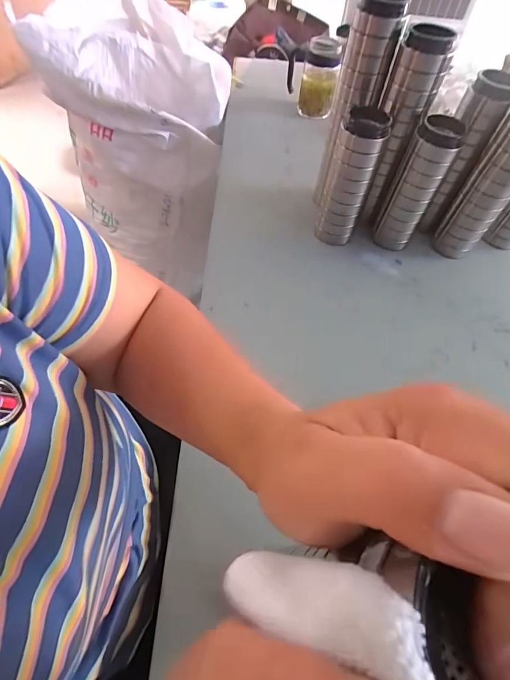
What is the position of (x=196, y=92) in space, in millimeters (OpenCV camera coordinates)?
(-134, -560, 797)

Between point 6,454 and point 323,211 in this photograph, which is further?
point 323,211

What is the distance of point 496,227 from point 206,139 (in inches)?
24.85

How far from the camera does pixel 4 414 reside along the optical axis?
0.189 meters

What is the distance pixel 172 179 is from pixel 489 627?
3.081ft

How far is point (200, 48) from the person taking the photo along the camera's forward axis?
1081 mm

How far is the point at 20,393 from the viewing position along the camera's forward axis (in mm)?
199

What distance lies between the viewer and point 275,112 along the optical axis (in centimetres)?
87.5

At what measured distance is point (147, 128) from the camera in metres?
0.772

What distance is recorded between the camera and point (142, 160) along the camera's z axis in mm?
817

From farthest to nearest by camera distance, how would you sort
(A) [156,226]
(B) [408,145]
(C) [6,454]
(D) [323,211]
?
(A) [156,226] → (D) [323,211] → (B) [408,145] → (C) [6,454]

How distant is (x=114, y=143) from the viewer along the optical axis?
79.7cm

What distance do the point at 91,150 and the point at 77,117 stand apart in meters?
0.071

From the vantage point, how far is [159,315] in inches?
11.56

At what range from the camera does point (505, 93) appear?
467mm

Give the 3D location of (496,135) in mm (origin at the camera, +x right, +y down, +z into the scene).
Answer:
(329, -279, 479)

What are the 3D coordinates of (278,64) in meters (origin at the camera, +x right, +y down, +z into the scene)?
(0.069, -0.800, 1.022)

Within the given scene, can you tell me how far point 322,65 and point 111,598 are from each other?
3.234 feet

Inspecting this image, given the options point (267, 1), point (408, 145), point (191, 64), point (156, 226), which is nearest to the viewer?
point (408, 145)

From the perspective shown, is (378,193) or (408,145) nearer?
(408,145)

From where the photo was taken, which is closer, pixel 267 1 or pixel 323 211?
pixel 323 211

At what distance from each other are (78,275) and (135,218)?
2.619ft

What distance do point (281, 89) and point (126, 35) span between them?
36.6 cm
